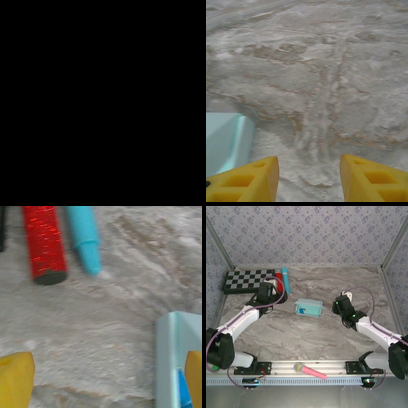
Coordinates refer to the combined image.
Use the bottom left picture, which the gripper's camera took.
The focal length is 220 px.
viewer distance to the red tube at x=40, y=219 = 24.0 centimeters
planar gripper move to the red tube at x=40, y=219 = left by 7.5 centimeters and up by 2.9 centimeters
